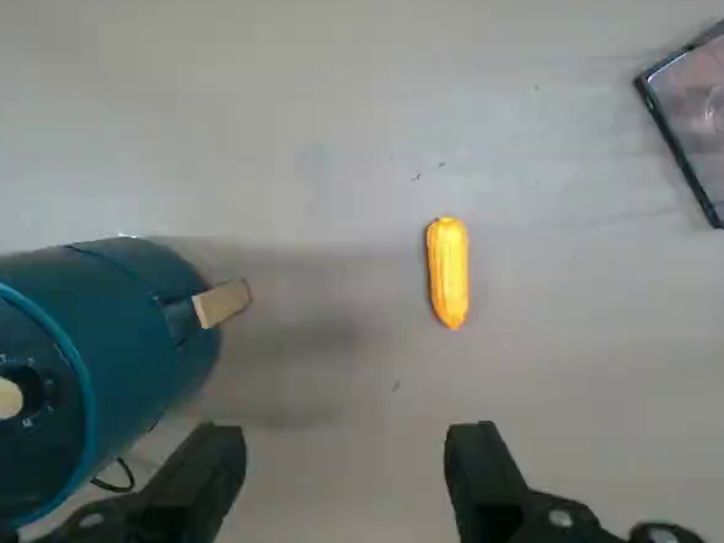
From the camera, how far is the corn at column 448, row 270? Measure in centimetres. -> About 54.9 cm
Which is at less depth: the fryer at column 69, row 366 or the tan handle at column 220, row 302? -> The fryer
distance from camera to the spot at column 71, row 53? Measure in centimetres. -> About 57.5 cm
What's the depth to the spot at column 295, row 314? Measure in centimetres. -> About 60.2 cm
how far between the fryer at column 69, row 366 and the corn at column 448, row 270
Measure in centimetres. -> About 38.0 cm
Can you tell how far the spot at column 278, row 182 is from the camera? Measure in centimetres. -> About 58.2 cm
